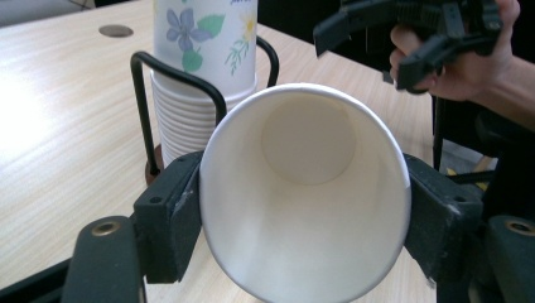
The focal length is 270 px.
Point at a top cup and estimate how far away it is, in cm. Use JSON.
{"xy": [205, 28], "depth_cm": 14.4}
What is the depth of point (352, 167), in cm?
10.9
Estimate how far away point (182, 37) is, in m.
0.15
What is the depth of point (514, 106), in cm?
29.0
